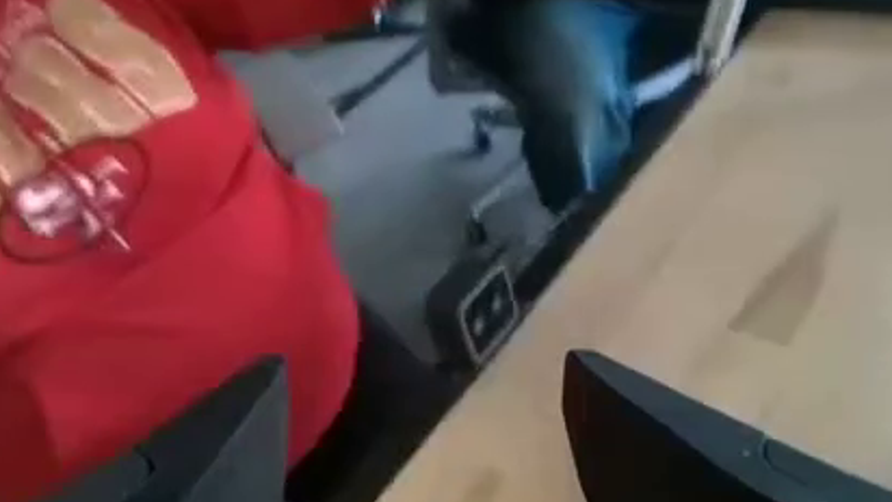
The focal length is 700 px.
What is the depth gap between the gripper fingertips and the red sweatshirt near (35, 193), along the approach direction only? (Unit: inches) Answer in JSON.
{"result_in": 12.6}
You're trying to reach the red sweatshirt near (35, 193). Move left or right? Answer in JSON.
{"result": "left"}
